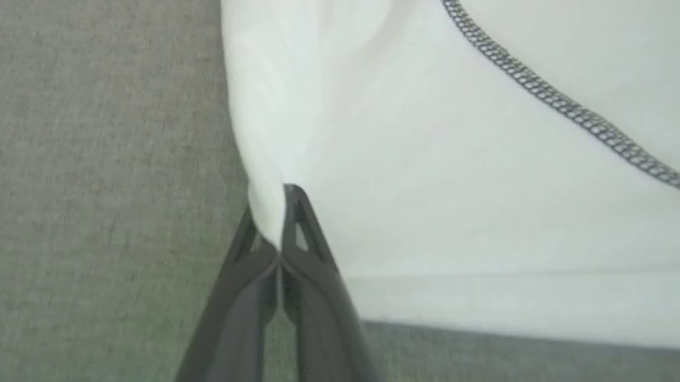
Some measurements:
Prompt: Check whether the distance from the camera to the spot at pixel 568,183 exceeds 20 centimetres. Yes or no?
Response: No.

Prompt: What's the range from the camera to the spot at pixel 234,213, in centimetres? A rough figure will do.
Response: Approx. 14 centimetres.

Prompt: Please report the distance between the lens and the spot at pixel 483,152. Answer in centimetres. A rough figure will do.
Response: Approx. 15 centimetres.

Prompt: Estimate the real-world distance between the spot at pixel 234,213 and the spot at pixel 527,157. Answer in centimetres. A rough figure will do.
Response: Approx. 10 centimetres.

